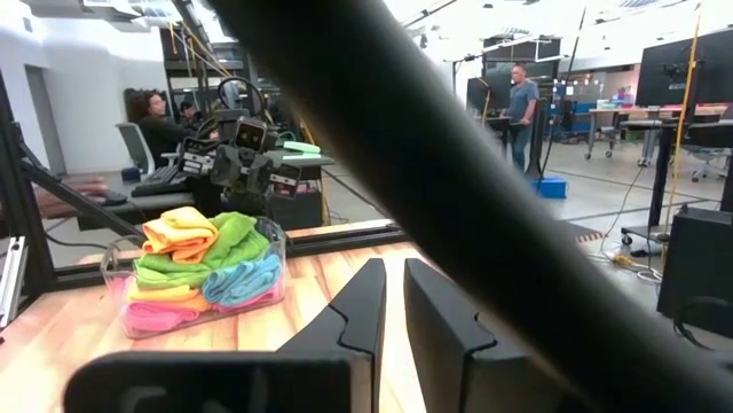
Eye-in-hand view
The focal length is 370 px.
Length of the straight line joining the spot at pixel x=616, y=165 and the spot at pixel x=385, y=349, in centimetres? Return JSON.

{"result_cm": 558.4}

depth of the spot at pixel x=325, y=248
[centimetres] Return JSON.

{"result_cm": 80.0}

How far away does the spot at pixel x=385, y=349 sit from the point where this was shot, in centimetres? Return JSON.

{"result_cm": 47.5}

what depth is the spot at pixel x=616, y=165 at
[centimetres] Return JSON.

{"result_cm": 490.9}

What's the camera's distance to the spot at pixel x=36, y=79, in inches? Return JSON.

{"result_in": 170.2}

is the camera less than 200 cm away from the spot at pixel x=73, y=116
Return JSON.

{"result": false}

